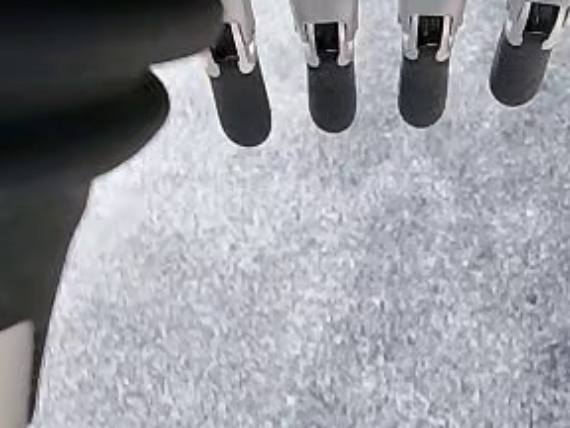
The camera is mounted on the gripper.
What distance is the point at (260, 321) from the camera at in cm? Return JSON.
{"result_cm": 57.5}
The point at (285, 111) is further than the point at (317, 320) by how much in cm? Return JSON.
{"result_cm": 12.8}
What's the depth of the point at (412, 373) in this frame in cm? Return JSON.
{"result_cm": 52.8}
So how far away from us is the point at (477, 40) in this picture in cm? Return JSON.
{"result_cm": 71.1}
Report the depth difference of the point at (190, 167) with respect to the point at (331, 44). (in cm) Return JSON.
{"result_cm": 50.1}
